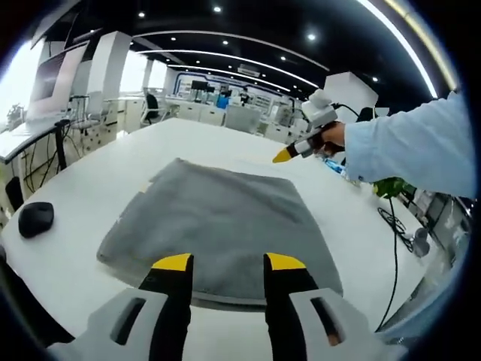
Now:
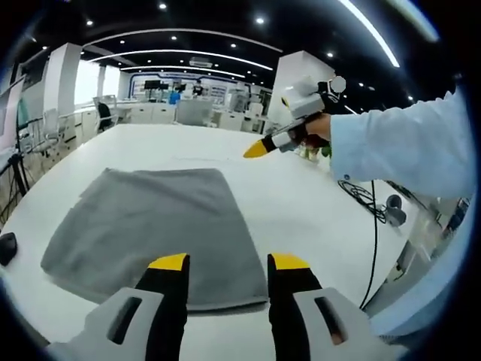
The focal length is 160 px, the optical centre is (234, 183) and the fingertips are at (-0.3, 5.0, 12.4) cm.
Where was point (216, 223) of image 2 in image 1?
[297, 230]
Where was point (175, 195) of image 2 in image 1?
[260, 198]
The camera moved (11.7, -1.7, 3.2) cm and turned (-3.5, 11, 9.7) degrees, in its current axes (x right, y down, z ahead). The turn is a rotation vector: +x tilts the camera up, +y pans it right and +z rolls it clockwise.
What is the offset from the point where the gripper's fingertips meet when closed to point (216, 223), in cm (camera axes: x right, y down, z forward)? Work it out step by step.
In image 1: (297, 230)
Lens distortion: too large to triangulate
Depth ≈ 28.7 cm
Right of the camera ≈ -3.5 cm
Down from the camera ≈ 7.3 cm
From the fingertips = (right, down, depth) − fingertips = (-3.5, 7.3, 28.7) − (-0.3, 5.0, 12.4) = (-3.2, 2.3, 16.3) cm
Would closing now pinch that exact spot? no
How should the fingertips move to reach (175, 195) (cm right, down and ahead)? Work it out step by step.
In image 1: (260, 198)
Lens distortion: small
With the camera's turn undone = (260, 198) rotated by (3.5, -11, -9.7) degrees = (230, 186)
Shift in x = 230 − 175 = 55 px
Pixels from centre = 230 − 234 = -4 px
Depth = (focal length × move right − pixels from centre × move ahead) / shift = (160 × 11.7 − (-4) × 3.2) / 55 = (1872 − (-12.8)) / 55 = 1884.8 / 55 = 34.3 cm
Right of the camera ≈ -13.3 cm
Down from the camera ≈ 2.5 cm
From the fingertips = (right, down, depth) − fingertips = (-13.3, 2.5, 34.3) − (-0.3, 5.0, 12.4) = (-13.0, -2.5, 21.9) cm
Would closing now pinch that exact spot? no
